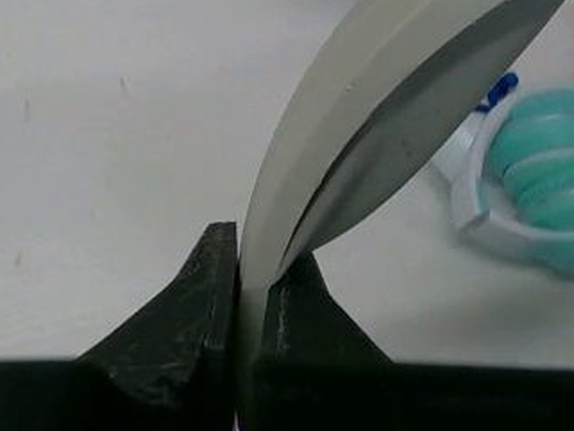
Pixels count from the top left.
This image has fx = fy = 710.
Input: Estimate the real-world distance between the point at (59, 278) and the point at (217, 76). Report lengths in cm. Say it as you would aloud.
Output: seventeen centimetres
Input: Estimate the real-world distance between the point at (176, 111) and the point at (72, 190). Report lengths in cm. Say it as you would aloud.
Output: nine centimetres
Input: Estimate the real-world distance between the point at (421, 294) and the point at (52, 299). Report lengths in cm. Say it as you would aloud.
Output: twenty-two centimetres
Input: Tell me the distance from the viewpoint to the point at (451, 304). Report lengths in cm. Say it as you would aloud.
Output: forty-four centimetres
Input: How much extra depth does the point at (217, 76) have over the point at (52, 299)? Report lengths in cm. Say it as you would aloud.
Output: six centimetres
Input: Distance of the point at (72, 190) from the lens? Report lengths in cm. Say it as you would aloud.
Output: forty-four centimetres
